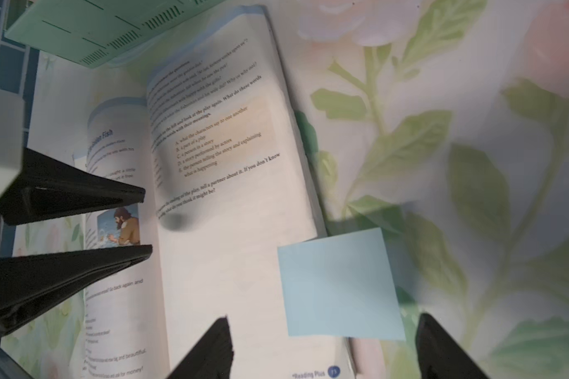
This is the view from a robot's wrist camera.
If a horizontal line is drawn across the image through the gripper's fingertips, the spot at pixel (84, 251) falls above it.
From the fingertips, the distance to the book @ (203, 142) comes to 17.9 centimeters.
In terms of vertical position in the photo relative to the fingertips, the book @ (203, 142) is further up.
